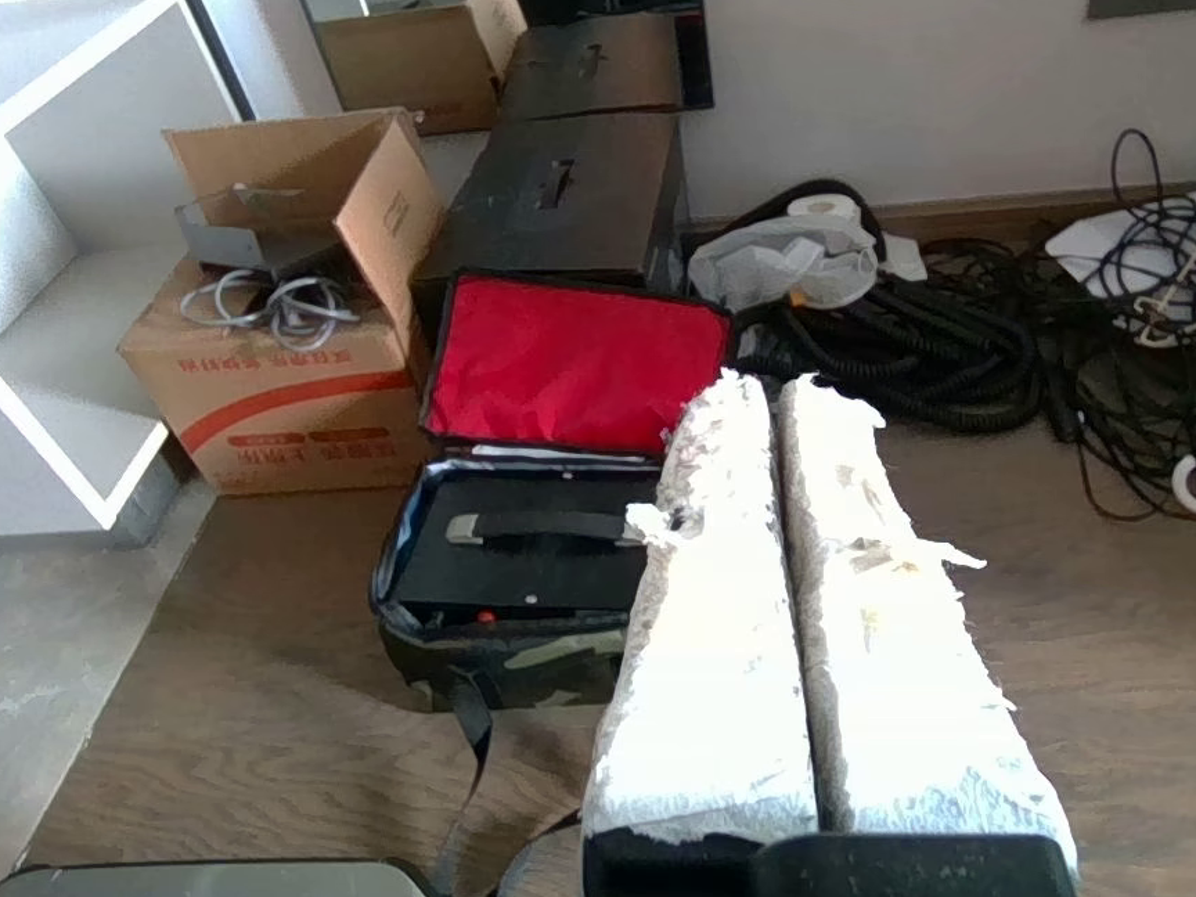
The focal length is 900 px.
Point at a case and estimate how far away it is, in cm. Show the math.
Position in the image: (576, 364)
Edge pixels: (486, 704), (597, 287)
Size in pixels = √((597 - 486)² + (704 - 287)²) = 432 px
Physical size ≈ 41.8 cm
Depth = focal length × physical size / size in pixels = 900 × 41.8 / 432 = 87.1 cm
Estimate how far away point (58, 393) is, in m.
1.09
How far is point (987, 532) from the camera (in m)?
0.95
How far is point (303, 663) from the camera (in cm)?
91.9
